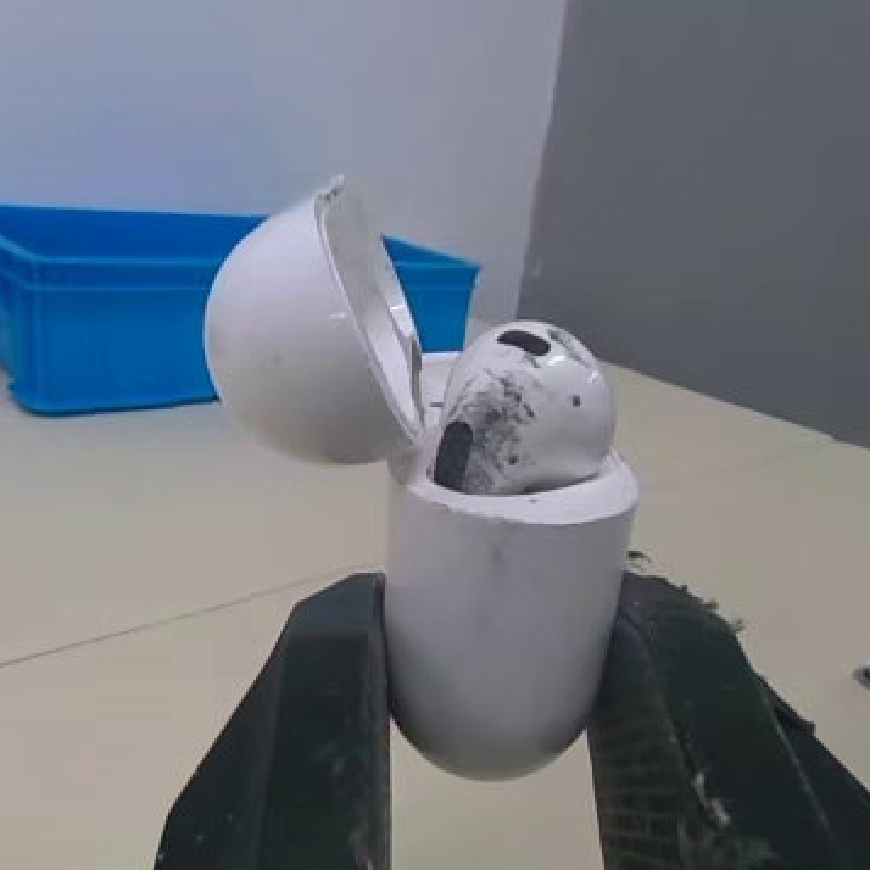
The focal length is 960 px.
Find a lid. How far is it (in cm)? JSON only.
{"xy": [313, 335], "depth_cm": 7.0}
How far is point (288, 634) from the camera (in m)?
0.079
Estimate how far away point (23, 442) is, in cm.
44.8
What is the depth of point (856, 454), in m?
0.634
